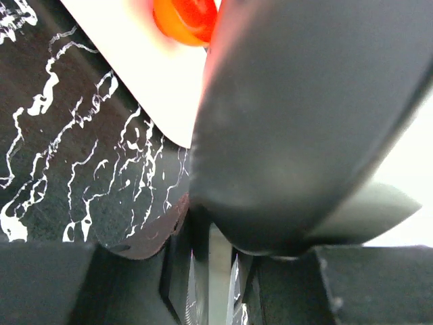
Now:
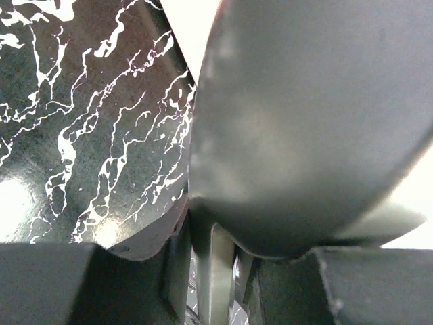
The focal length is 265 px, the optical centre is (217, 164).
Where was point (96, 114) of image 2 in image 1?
[44, 178]
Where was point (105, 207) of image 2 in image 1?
hidden
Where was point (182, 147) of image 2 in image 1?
[152, 188]
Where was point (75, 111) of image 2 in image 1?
[16, 181]
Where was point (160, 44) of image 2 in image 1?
[103, 87]
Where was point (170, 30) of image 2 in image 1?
[111, 70]
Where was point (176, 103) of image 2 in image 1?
[135, 144]
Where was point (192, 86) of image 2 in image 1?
[148, 122]
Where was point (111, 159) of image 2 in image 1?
[72, 224]
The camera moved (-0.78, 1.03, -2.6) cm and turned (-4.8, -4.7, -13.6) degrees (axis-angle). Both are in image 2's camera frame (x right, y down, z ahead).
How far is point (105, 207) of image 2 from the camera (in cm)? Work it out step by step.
Match in image 1: hidden, so can't triangulate
Depth ~ 30.1 cm
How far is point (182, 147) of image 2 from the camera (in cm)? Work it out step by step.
Match in image 1: (152, 188)
Lens distortion: small
With the camera's turn undone = (152, 188) rotated by (4.8, 4.7, 13.6) degrees = (173, 153)
Disparity in x = 173 - 182 = -9 px, too small to triangulate
Depth ~ 38.2 cm
